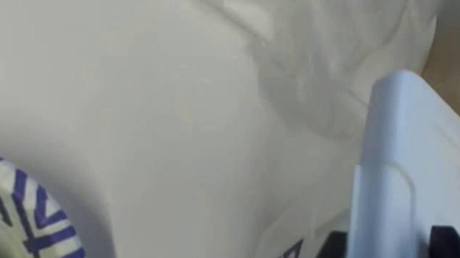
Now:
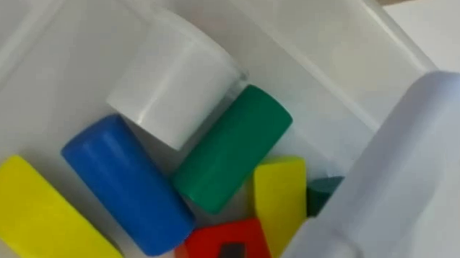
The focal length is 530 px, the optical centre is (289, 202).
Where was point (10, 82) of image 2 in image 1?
out of view
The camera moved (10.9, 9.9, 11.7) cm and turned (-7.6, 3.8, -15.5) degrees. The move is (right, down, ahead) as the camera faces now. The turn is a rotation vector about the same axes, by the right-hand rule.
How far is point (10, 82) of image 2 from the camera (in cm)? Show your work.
In image 1: out of view, so can't triangulate
Estimated depth ~ 22.5 cm
